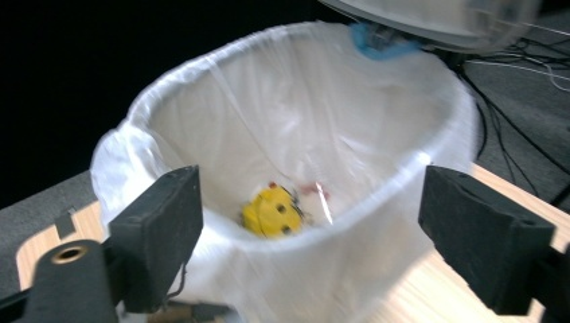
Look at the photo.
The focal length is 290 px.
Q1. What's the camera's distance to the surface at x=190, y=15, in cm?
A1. approximately 107.0 cm

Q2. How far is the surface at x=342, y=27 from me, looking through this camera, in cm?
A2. approximately 24.8 cm

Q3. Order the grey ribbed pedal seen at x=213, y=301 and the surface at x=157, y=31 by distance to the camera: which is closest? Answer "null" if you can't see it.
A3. null

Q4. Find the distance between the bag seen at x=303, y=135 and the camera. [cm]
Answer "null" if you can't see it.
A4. approximately 34.4 cm

